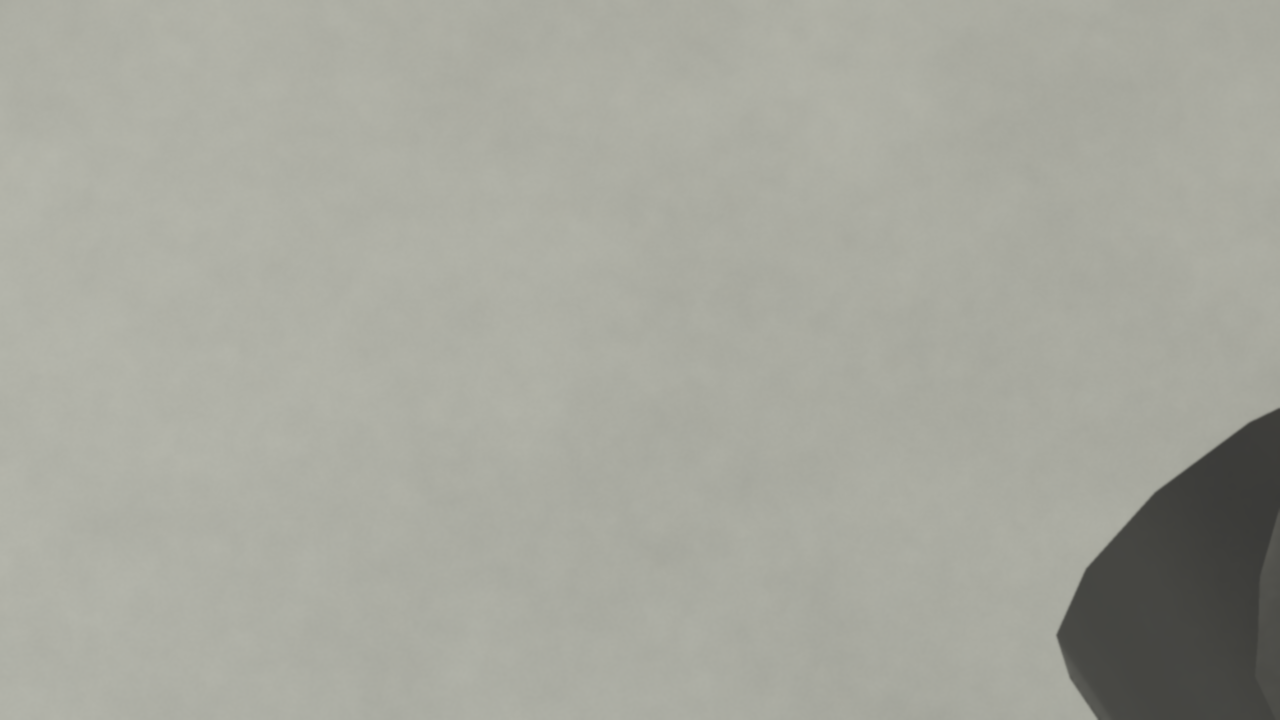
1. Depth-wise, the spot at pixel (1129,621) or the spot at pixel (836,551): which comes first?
the spot at pixel (1129,621)
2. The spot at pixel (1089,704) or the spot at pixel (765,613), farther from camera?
the spot at pixel (765,613)
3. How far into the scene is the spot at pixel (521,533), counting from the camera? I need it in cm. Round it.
about 104 cm
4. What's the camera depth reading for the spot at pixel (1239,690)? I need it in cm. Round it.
about 80 cm
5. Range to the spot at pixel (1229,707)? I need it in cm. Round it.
about 80 cm
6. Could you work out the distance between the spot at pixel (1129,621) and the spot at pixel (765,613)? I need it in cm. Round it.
about 22 cm
